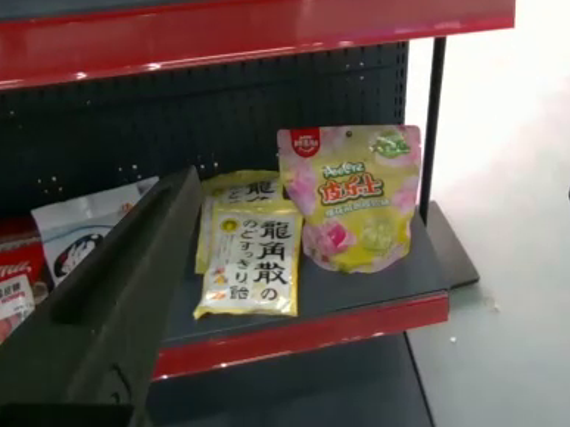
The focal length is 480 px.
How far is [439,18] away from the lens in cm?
32.5

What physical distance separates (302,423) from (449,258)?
0.58 metres

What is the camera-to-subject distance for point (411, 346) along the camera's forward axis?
109.4cm

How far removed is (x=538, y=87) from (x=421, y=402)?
1339 millimetres

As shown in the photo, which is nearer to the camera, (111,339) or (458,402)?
(111,339)

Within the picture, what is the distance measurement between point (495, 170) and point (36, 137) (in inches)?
49.00

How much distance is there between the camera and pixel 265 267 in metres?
0.66

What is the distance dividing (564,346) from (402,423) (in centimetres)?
44.9

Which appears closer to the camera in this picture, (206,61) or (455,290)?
(206,61)

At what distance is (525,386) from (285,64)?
85.1 cm

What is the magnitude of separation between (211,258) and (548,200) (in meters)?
1.11

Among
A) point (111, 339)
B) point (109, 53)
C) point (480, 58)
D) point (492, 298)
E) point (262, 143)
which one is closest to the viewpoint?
point (111, 339)

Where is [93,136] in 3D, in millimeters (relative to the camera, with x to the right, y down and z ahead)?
(-278, -115, 749)

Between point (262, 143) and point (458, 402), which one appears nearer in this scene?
point (262, 143)

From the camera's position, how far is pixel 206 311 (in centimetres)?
63.8

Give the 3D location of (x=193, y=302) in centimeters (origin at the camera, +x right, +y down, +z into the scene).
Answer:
(-11.7, 11.8, 66.1)

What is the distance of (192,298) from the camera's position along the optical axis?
2.189 ft

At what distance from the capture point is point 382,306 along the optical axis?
62.5 centimetres

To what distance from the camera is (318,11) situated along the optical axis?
1.055ft

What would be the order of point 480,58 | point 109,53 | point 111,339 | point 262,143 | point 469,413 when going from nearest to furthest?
point 111,339 → point 109,53 → point 262,143 → point 469,413 → point 480,58

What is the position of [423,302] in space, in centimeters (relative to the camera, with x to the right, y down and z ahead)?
(18.5, 11.9, 62.3)

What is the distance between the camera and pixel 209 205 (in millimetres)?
743

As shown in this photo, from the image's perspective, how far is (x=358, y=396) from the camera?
0.96m
